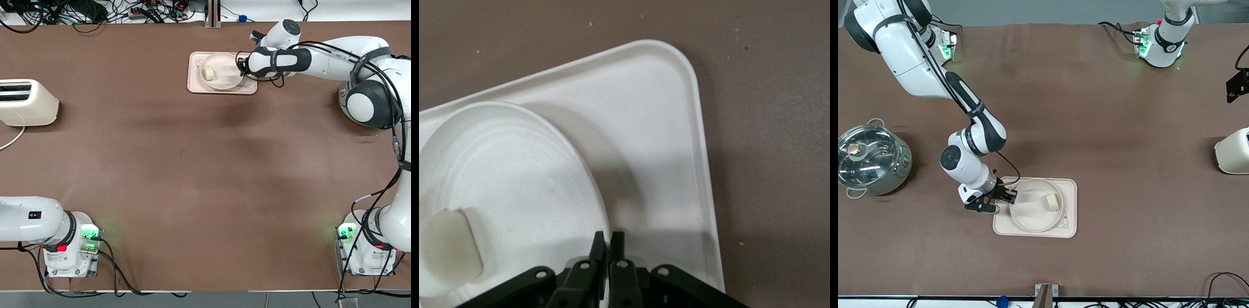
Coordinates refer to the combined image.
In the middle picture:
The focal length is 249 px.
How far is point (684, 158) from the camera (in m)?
0.15
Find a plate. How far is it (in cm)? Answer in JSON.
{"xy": [516, 180], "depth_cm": 19.2}
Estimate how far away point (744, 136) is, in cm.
13.9
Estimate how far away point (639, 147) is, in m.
0.16
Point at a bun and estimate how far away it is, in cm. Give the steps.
Pixel: (448, 246)
Endpoints: (450, 210), (450, 290)
Apparent span = 290 − 210 = 80 px
Actual span ≈ 6.1 cm
Distance from the camera = focal length × actual span ÷ apparent span = 249 × 6.1 ÷ 80 = 19.0 cm
